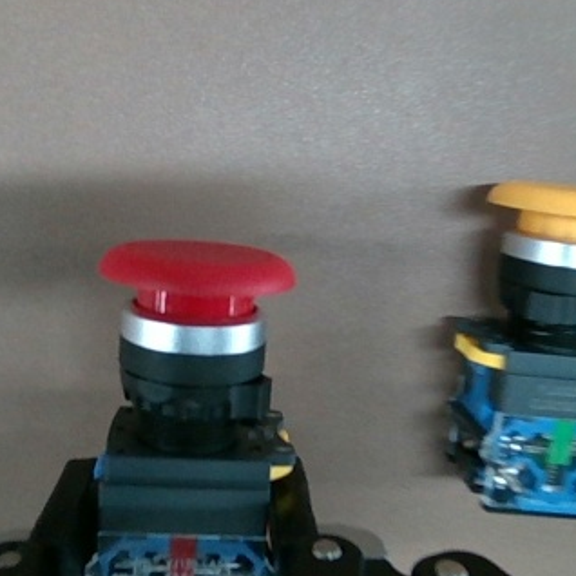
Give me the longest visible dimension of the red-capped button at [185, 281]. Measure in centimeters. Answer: 3.5
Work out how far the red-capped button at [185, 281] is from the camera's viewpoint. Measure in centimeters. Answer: 13.0
